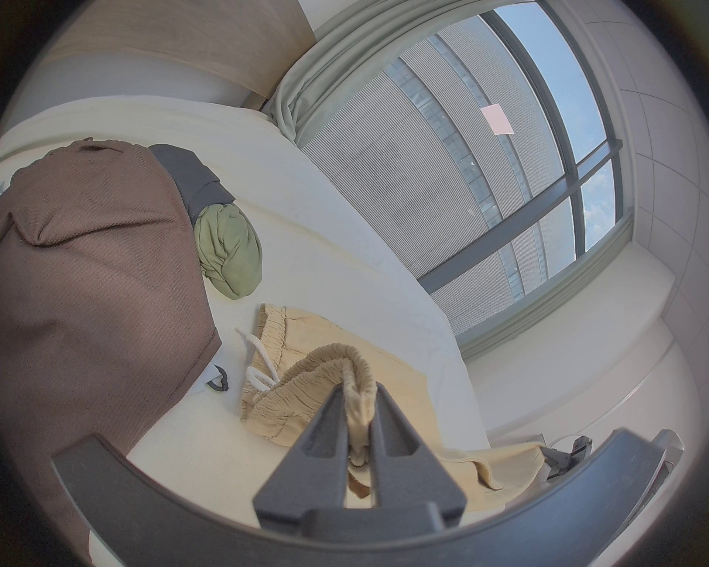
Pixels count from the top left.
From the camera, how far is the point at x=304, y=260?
0.371 metres
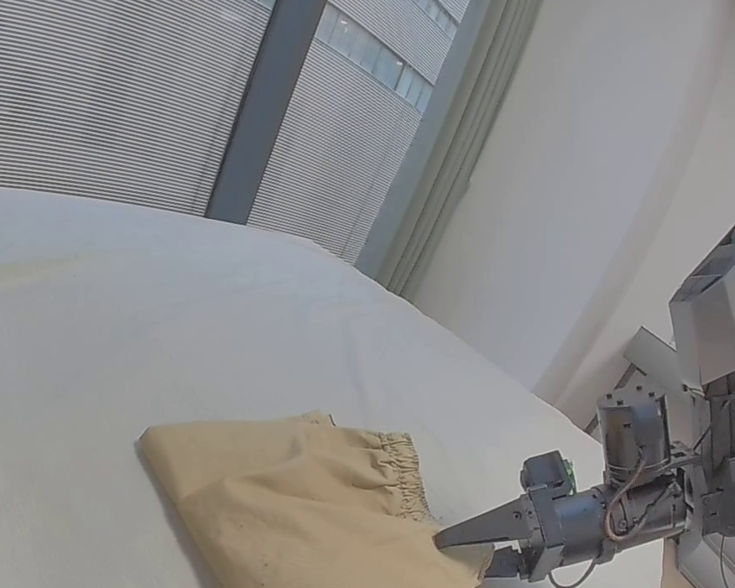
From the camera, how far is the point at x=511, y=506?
0.323 metres
